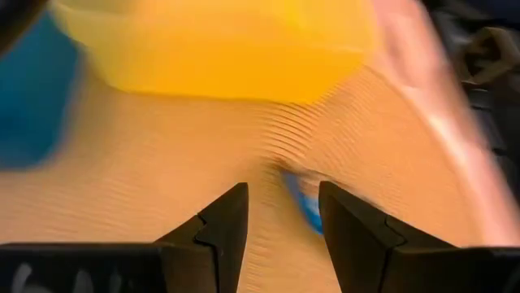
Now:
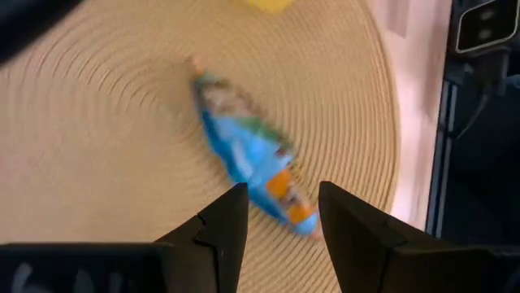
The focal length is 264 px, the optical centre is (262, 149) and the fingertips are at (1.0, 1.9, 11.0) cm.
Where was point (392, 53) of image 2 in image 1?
[415, 101]
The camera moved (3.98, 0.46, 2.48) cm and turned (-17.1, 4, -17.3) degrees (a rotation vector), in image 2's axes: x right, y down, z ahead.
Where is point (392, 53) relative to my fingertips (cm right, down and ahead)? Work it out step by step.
Match in image 1: (415, 101)
Lens distortion: small
Without the rotation = (415, 101) rotated by (17.1, -4, 17.3) degrees = (421, 67)
Parallax in x = 421 - 392 = 29 px
Pixels from centre = 421 - 262 = 159 px
Depth = (focal length * move right - pixels from centre * move ahead) / parallax = (264 * 3.98 - 159 * 2.48) / 29 = (1050.72 - 394.32) / 29 = 656.4 / 29 = 22.6 cm
Right of the camera ~ 11.3 cm
Down from the camera ~ -8.3 cm
Offset = (right, down, depth) - fingertips = (11.3, -8.3, 22.6) - (1.0, 1.9, 11.0) = (10.3, -10.2, 11.6) cm
Between the fingers? no
